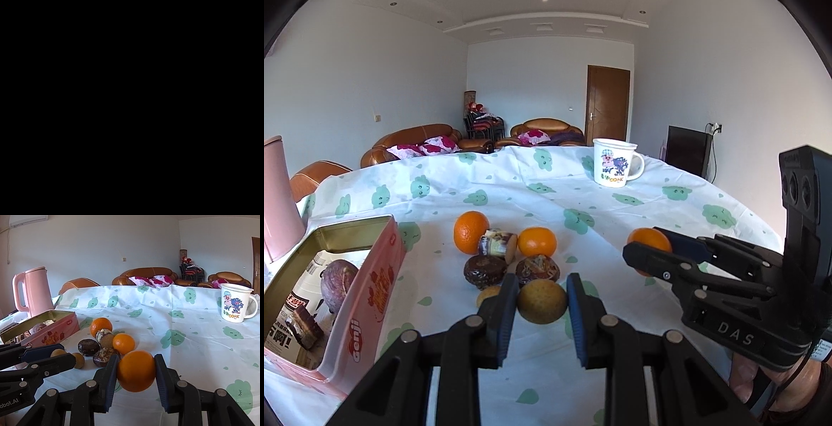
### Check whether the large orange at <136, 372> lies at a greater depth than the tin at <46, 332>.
Nope

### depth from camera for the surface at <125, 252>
Roughly 293.9 cm

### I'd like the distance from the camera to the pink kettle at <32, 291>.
Roughly 45.7 cm

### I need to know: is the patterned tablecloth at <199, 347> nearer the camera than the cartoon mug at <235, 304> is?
Yep

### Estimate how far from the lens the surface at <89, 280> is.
Roughly 155.3 cm

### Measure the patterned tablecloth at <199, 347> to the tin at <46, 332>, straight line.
Roughly 30.4 cm

